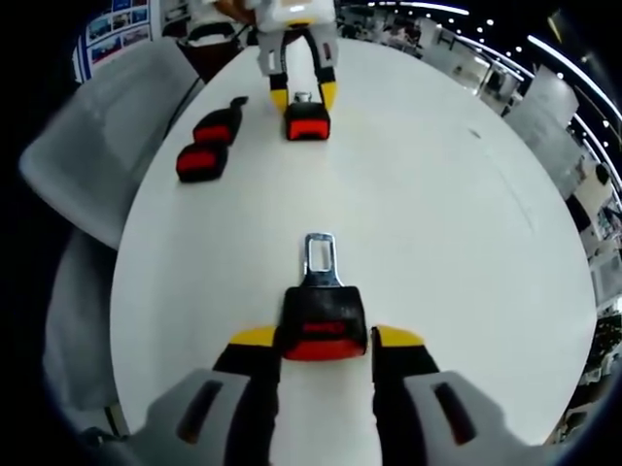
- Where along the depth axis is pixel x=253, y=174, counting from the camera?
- It's about 7.6 in away.
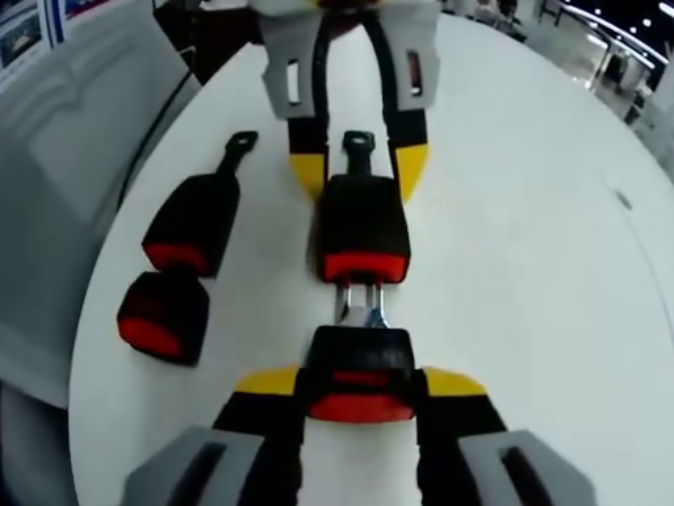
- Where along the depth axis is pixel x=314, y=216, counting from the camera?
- It's about 7.5 in away.
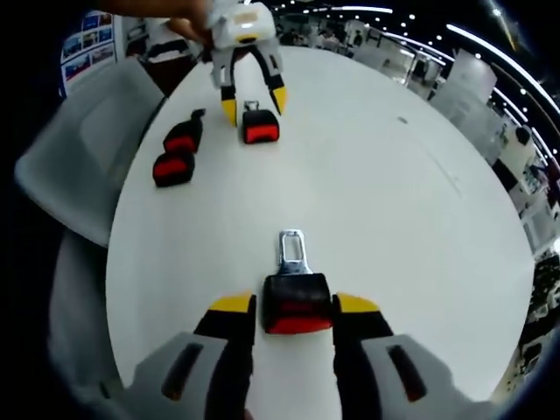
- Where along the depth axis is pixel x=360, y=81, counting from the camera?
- It's about 21.9 in away.
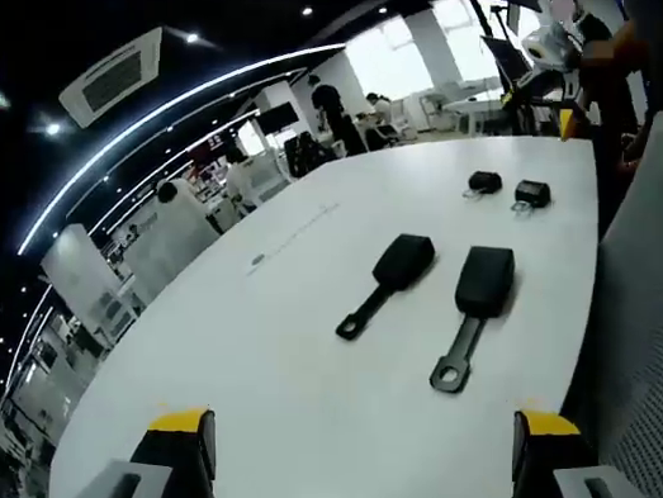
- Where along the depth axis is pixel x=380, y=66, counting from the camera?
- It's about 173.8 in away.
